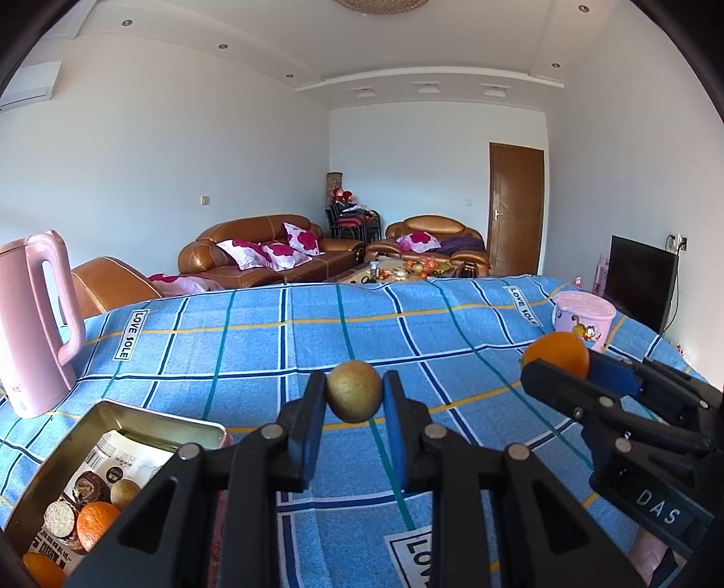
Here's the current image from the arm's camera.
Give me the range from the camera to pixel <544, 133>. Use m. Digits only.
2.816
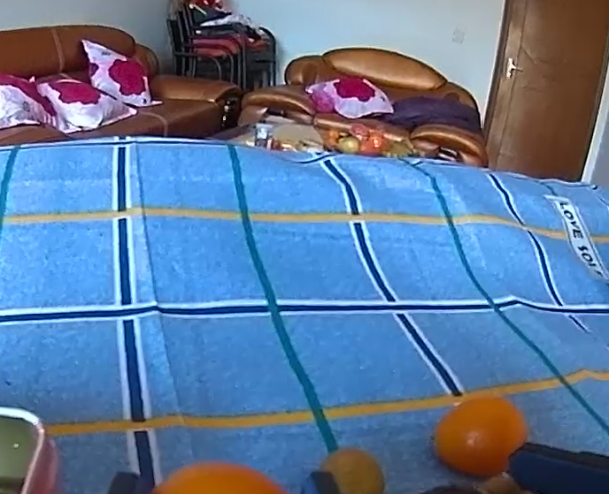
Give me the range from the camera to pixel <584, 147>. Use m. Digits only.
3.940
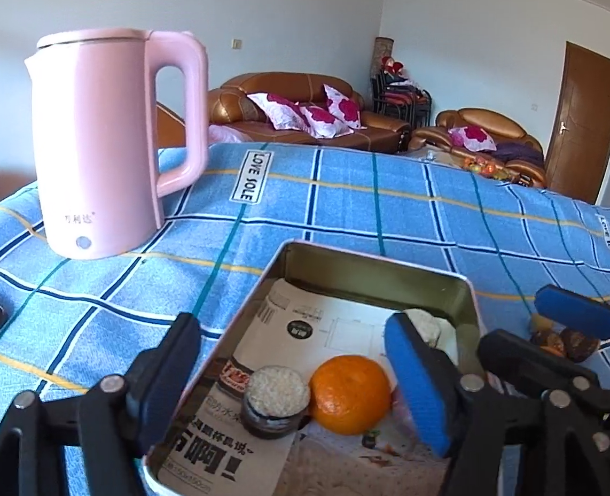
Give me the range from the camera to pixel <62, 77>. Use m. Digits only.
0.188
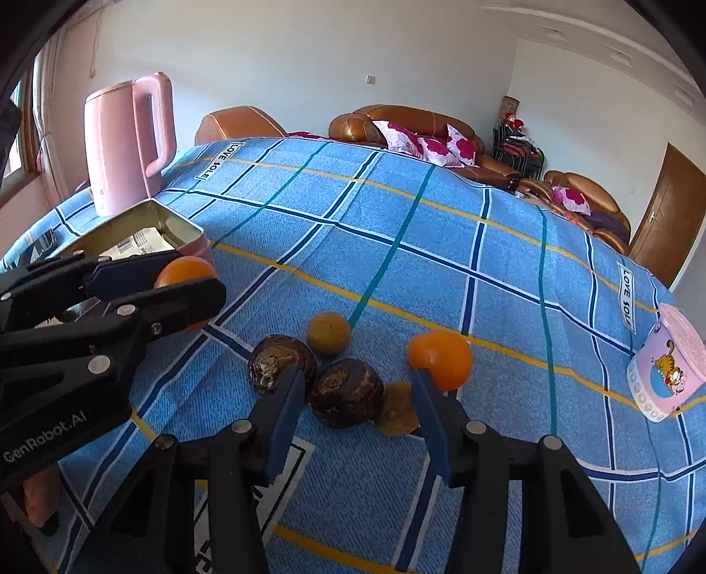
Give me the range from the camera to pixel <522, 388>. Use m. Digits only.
0.153
